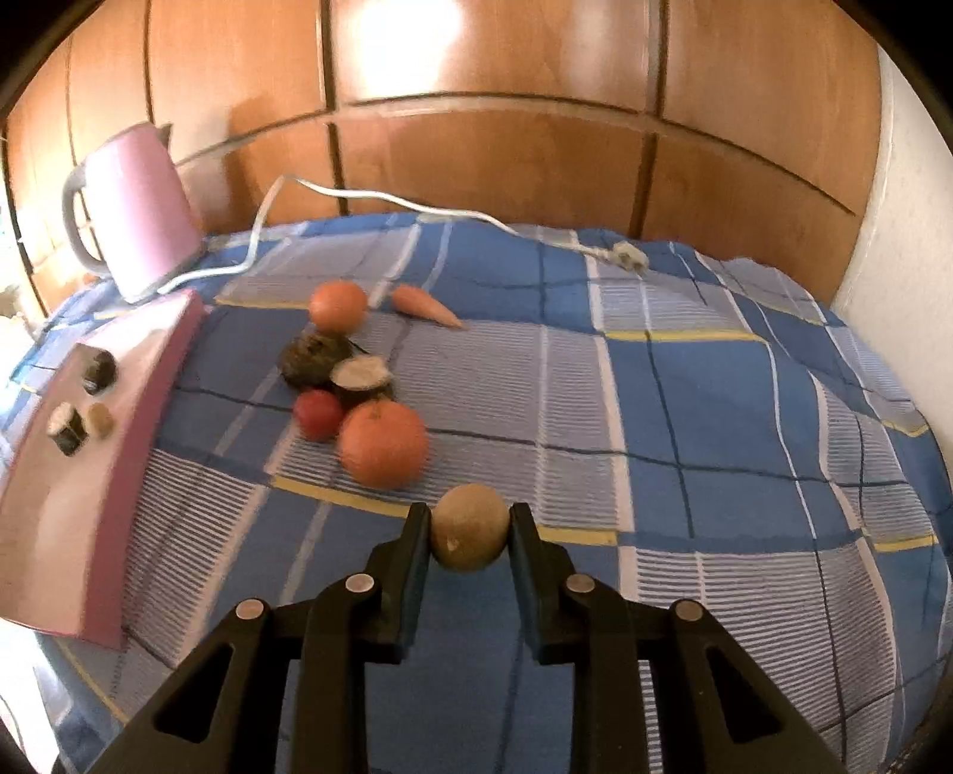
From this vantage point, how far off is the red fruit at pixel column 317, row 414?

16.4 centimeters

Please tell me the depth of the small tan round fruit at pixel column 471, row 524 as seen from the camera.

10.0 centimeters

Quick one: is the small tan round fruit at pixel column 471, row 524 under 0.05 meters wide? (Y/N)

Y

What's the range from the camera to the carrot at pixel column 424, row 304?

24.2 centimeters

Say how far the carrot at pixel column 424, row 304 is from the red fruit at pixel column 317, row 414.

11.6 centimeters

